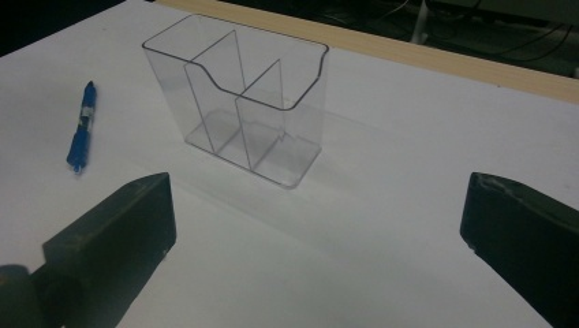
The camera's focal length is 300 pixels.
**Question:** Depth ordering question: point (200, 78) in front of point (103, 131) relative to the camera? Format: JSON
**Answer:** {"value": true}

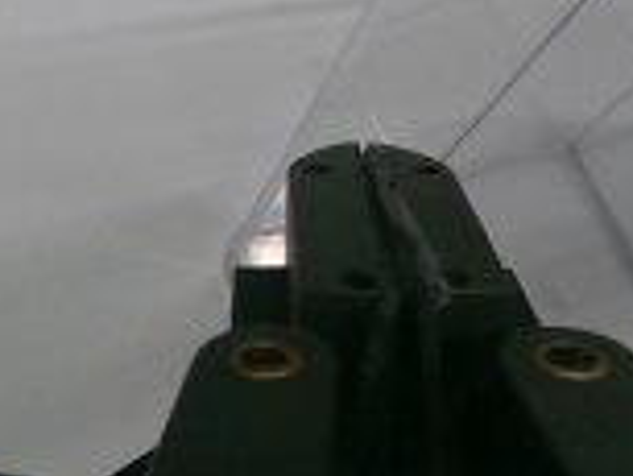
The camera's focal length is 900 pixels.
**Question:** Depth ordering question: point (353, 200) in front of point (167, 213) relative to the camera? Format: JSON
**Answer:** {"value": true}

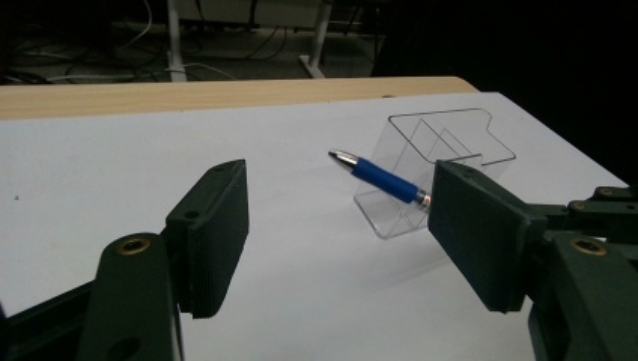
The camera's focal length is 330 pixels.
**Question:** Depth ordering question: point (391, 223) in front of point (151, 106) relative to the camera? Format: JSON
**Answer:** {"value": true}

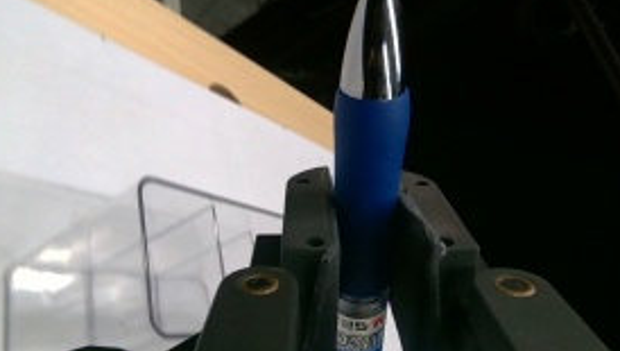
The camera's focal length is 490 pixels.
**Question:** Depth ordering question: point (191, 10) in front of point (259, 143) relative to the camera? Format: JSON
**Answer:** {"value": false}

